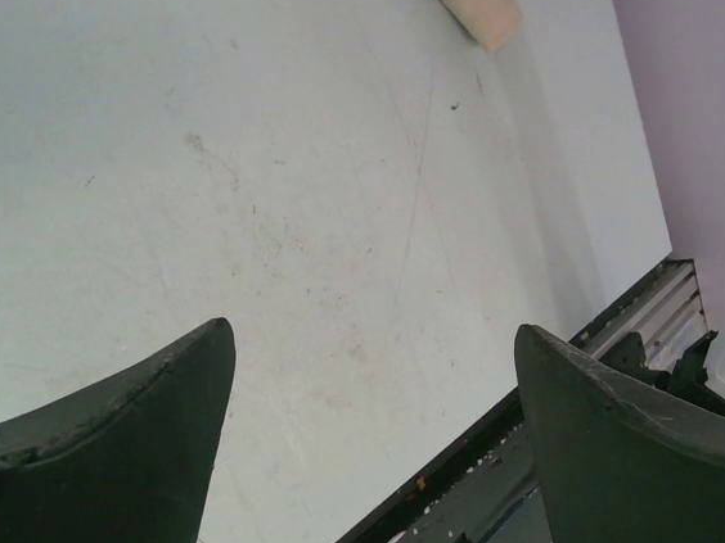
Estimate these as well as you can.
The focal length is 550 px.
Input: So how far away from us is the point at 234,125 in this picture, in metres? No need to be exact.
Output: Seen from the camera, the point at 234,125 lies at a depth of 0.34 m.
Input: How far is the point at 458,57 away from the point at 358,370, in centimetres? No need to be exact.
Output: The 3D distance between the point at 458,57 and the point at 358,370 comes to 29 cm.
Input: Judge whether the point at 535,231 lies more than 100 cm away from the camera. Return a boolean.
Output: False
